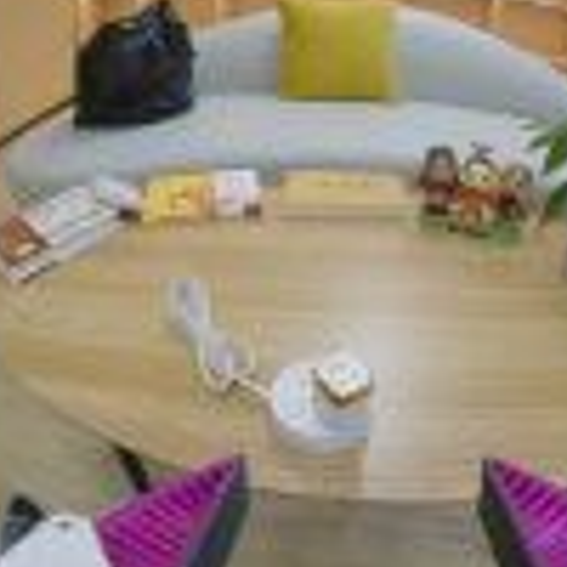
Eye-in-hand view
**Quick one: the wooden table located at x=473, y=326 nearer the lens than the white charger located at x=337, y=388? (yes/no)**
no

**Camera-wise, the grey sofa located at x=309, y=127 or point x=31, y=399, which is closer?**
point x=31, y=399

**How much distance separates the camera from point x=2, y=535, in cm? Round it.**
Maybe 34 centimeters.

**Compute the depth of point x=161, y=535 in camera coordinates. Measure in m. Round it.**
0.11 meters.

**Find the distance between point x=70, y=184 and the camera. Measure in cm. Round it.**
Around 114 centimeters.

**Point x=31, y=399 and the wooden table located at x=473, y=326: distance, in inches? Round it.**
About 38 inches apart.

